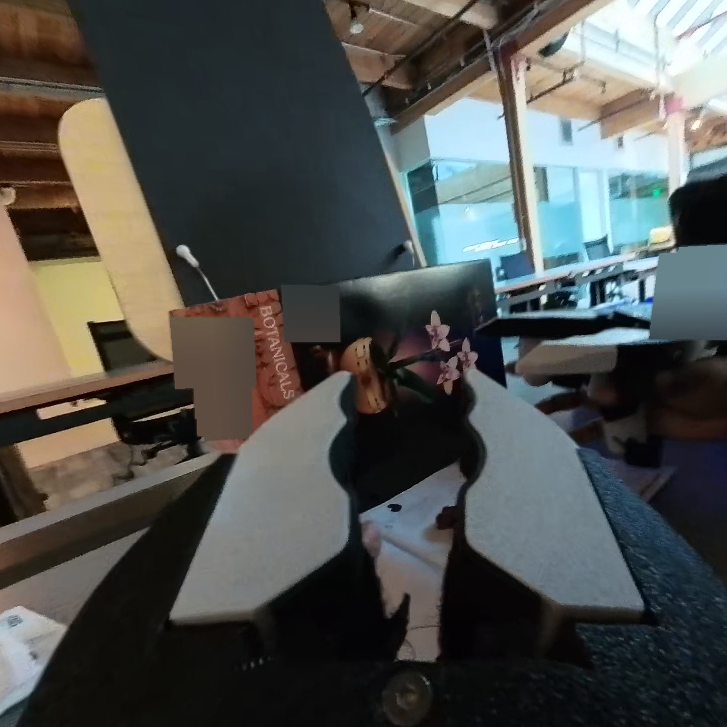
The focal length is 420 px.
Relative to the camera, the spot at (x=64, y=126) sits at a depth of 388mm.
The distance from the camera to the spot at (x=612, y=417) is 258mm.
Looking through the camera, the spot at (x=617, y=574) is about 60mm away.
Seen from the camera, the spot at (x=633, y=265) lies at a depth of 3808mm.
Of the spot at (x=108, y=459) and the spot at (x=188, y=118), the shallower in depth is the spot at (x=188, y=118).
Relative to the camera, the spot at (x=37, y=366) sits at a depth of 4236mm.
